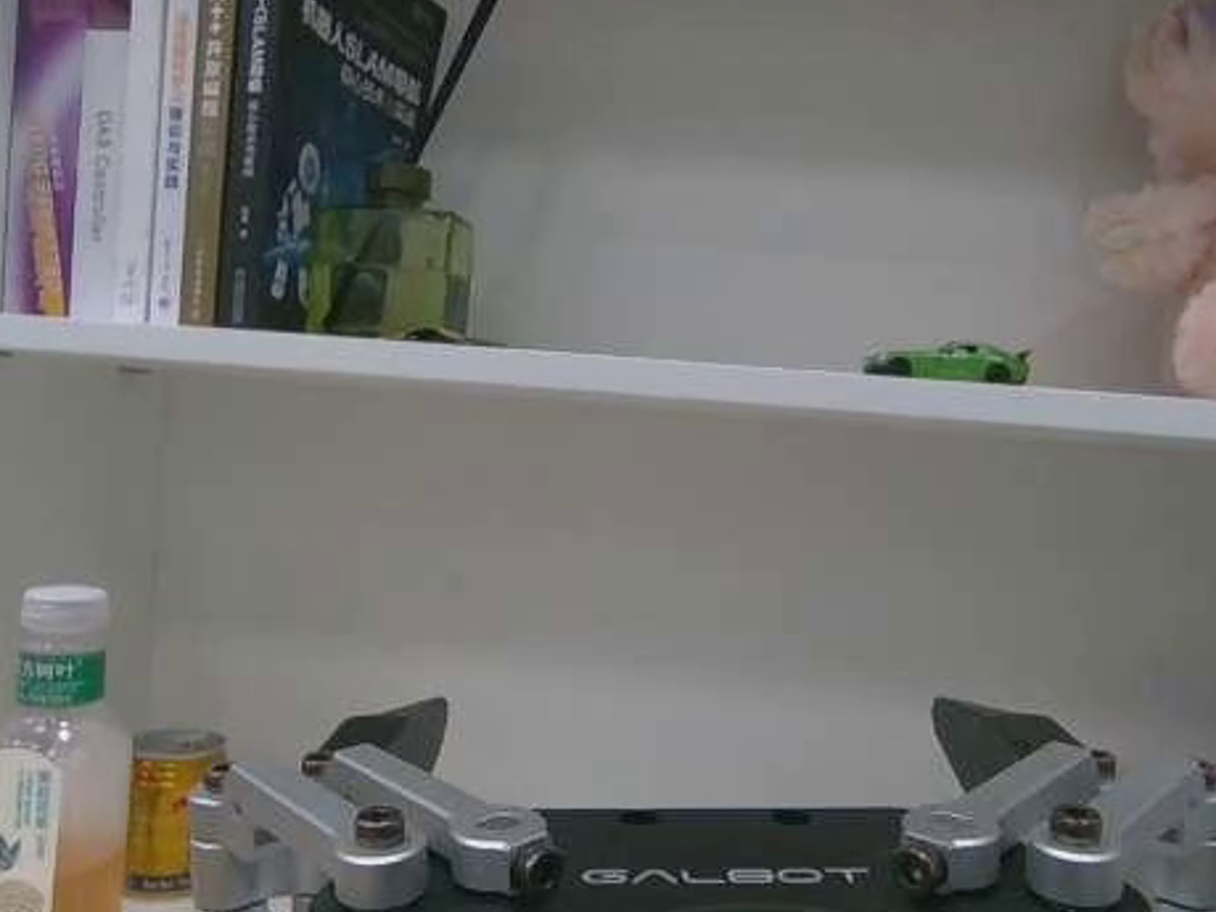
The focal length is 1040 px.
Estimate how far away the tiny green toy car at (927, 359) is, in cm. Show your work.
Actual span ~ 7.9 cm
Opposite edges: (871, 356), (1029, 365)
Span in the image = sqrt((1029 - 871)**2 + (365 - 356)**2) = 158 px
Depth = focal length * actual span / span in the image = 1040 * 7.9 / 158 = 52.0 cm
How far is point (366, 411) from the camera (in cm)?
75.8
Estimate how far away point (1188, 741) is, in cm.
70.9
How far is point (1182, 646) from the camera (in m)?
0.708
